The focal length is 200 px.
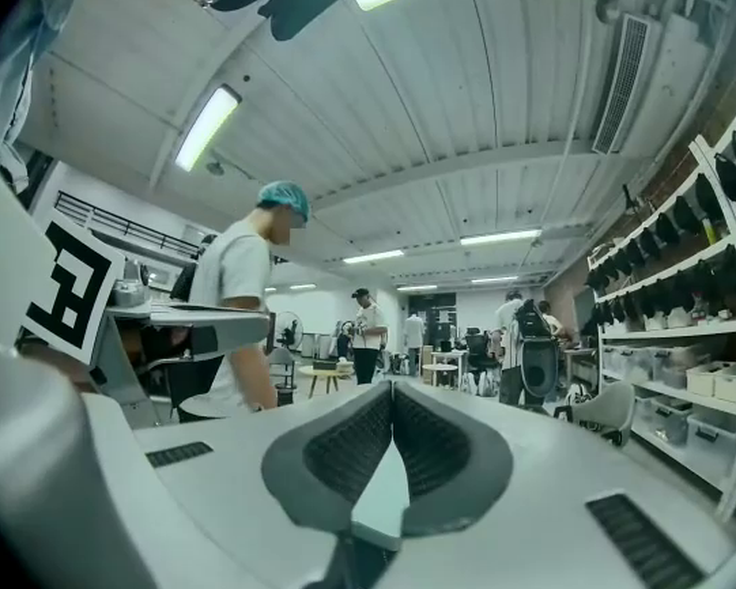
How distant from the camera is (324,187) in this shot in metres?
2.558

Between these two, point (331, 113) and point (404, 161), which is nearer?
point (331, 113)

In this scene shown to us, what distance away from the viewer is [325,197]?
2.744 metres

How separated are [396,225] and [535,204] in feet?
7.538

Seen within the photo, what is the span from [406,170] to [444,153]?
19.13 inches

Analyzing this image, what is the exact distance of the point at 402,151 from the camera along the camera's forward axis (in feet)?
6.176

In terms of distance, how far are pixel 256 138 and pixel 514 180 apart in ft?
10.119

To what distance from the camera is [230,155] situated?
1925 millimetres

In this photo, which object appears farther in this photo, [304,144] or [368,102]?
[304,144]

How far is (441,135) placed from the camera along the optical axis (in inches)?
62.89

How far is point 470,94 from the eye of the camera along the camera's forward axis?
1.117m

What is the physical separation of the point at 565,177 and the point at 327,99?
2.929 metres

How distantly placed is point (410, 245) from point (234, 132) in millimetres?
3539

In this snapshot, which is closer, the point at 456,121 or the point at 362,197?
the point at 456,121

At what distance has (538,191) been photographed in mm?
2035

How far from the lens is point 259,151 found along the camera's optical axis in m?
1.912

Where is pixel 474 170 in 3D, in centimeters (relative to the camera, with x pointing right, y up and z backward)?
(108.7, 129.0, -174.0)

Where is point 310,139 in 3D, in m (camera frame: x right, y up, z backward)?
(-0.631, 1.584, -1.777)

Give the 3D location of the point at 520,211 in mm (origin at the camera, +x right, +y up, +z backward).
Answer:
(2387, 1295, -2558)

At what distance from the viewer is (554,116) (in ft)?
3.337

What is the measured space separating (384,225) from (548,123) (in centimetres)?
276.6
